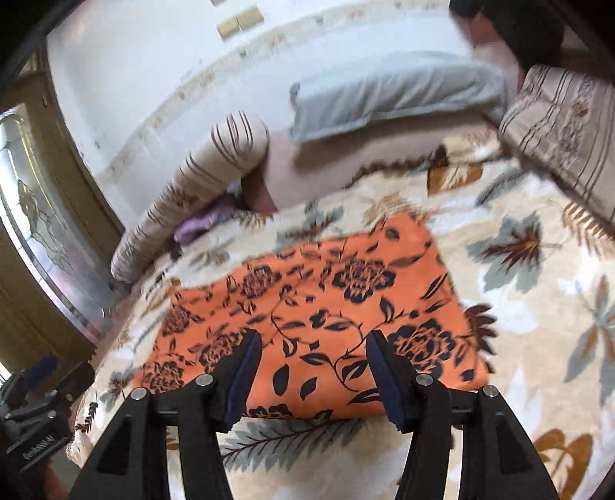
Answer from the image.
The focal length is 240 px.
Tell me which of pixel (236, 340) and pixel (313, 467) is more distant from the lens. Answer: pixel (236, 340)
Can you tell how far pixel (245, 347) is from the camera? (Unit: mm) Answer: 99 mm
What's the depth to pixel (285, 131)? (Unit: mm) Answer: 603 mm
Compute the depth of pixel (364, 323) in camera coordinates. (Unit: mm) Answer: 241 mm
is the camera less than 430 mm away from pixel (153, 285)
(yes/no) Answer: no
